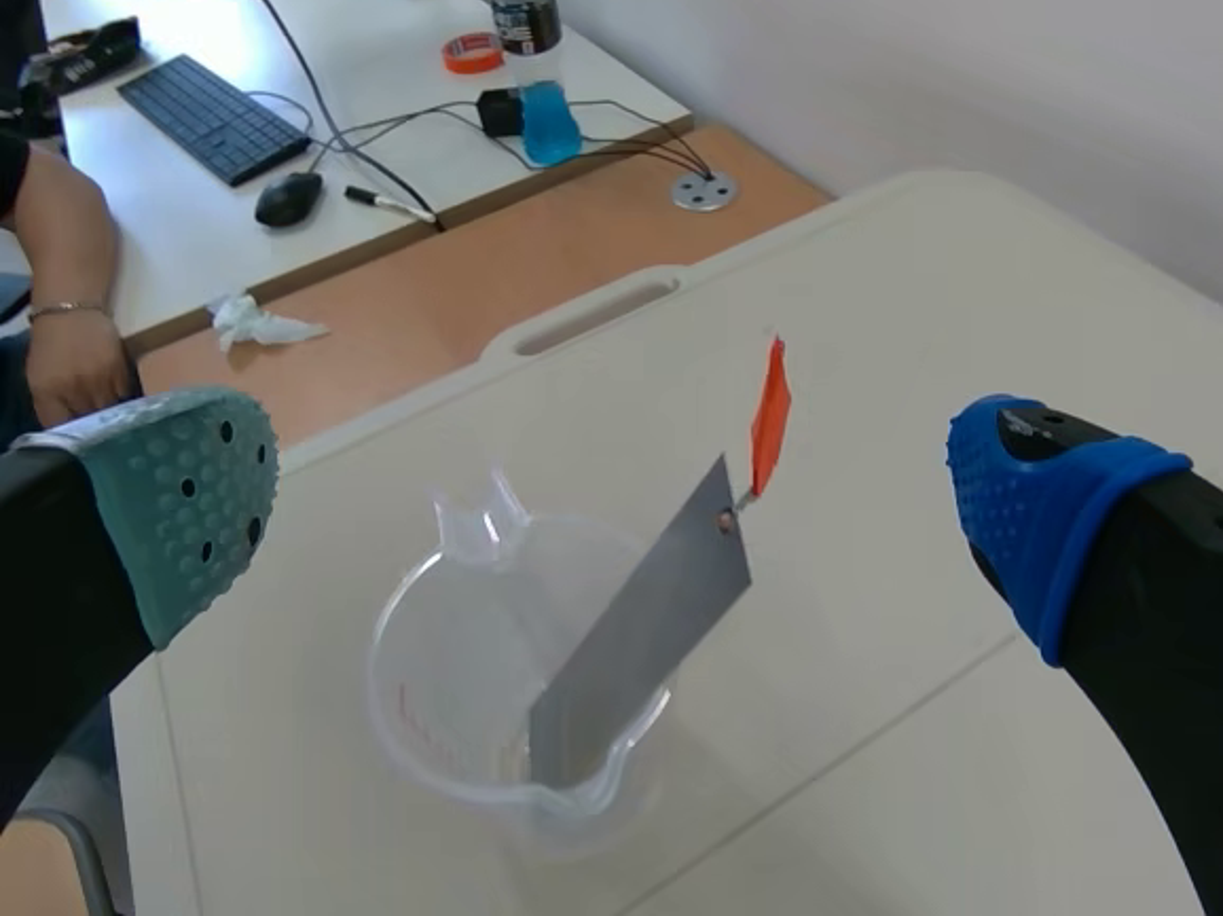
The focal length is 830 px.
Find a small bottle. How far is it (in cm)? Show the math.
Position in the image: (523, 5)
Edges: (508, 63), (560, 52)
Apparent size = √((560 − 508)² + (63 − 52)²) = 53 px
Actual size ≈ 5.8 cm
Distance from the camera = focal length × actual size ÷ apparent size = 830 × 5.8 ÷ 53 = 90.8 cm
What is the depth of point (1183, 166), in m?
0.552
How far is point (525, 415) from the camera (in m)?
0.420
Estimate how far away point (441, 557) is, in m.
0.269
